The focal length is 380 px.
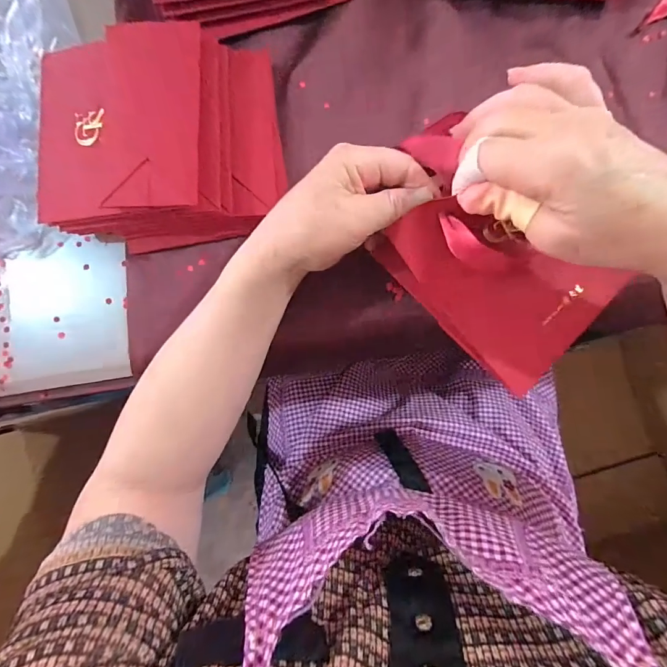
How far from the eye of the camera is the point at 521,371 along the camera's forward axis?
24.2 cm

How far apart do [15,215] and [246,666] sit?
36.3cm

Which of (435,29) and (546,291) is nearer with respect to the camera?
(546,291)

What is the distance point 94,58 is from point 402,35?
0.245 m

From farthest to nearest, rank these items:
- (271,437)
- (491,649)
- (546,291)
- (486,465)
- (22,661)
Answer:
(271,437) → (486,465) → (546,291) → (491,649) → (22,661)

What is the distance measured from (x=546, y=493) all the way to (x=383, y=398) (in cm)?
21.3

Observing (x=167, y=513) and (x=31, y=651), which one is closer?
(x=31, y=651)

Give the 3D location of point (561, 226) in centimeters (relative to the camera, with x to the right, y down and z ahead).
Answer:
(11.3, -5.3, 17.8)

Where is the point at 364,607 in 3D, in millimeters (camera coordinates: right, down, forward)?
(19, 158, 229)

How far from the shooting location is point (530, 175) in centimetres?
17.6

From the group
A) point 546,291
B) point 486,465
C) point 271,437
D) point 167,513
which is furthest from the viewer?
point 271,437

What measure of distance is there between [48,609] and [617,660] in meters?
0.280

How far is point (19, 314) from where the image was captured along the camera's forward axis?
42.6 centimetres

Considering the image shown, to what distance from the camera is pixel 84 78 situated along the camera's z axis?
276 millimetres

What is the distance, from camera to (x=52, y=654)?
0.188 m

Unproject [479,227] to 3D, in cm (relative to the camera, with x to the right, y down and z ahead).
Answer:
(10.0, -7.3, 24.8)

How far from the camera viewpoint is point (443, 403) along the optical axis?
491 mm

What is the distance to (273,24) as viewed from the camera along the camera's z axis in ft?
0.962

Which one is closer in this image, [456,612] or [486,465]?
[456,612]

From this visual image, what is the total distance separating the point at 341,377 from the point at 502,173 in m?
0.373

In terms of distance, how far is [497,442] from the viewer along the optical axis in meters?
0.451

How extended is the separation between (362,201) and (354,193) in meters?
0.010

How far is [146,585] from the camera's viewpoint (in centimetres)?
22.6
